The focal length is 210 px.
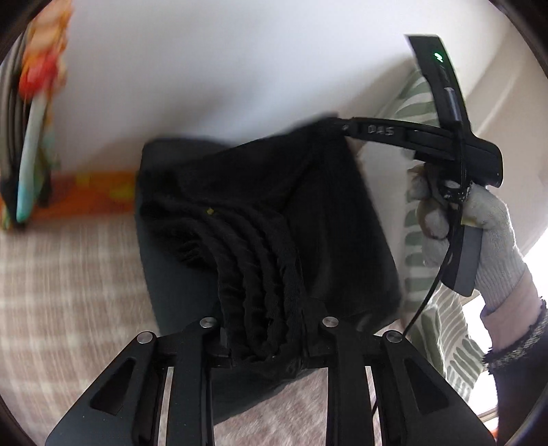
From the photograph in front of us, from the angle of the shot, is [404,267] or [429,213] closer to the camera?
[429,213]

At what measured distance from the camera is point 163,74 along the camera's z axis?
6.58 inches

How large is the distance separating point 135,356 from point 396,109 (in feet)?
1.64

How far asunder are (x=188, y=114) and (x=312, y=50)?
19.4 cm

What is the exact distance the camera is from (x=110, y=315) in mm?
134

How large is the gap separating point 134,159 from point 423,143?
327mm

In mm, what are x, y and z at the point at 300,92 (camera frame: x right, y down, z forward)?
(48, -213, 276)

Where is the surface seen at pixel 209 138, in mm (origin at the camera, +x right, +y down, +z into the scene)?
(-89, -132, 282)

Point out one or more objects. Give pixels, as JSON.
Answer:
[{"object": "black pants", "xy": [308, 213]}, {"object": "checked bed cover", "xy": [69, 292]}, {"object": "dark folded cloth", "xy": [251, 263]}]

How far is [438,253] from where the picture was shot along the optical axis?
0.473ft

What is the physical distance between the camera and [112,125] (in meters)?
0.18

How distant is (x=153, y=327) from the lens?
15.2 cm

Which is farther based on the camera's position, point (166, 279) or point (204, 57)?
point (204, 57)

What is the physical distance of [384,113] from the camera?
0.35 meters

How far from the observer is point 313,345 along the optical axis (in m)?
0.07

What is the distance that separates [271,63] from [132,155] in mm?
225

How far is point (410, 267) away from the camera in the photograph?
361 mm
